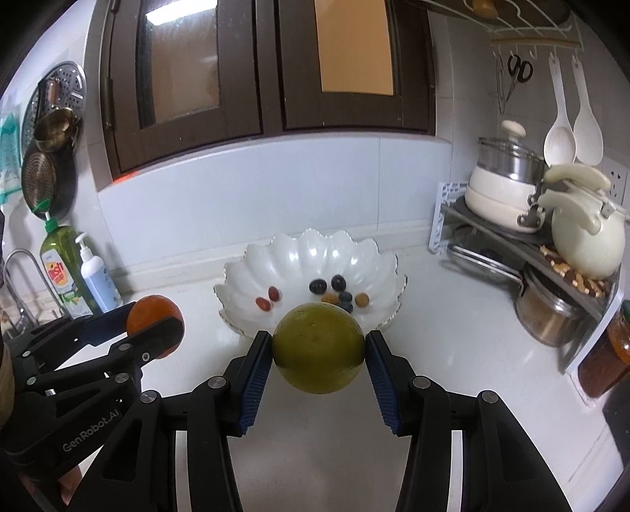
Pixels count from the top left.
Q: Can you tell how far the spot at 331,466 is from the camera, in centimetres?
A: 19.1 centimetres.
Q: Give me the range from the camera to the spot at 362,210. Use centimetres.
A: 48.9 centimetres.
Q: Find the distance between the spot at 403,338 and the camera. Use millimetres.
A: 331 millimetres.
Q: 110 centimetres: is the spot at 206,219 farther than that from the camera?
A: No.
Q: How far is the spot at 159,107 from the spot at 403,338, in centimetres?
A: 64.1 centimetres.
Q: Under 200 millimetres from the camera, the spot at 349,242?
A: No.
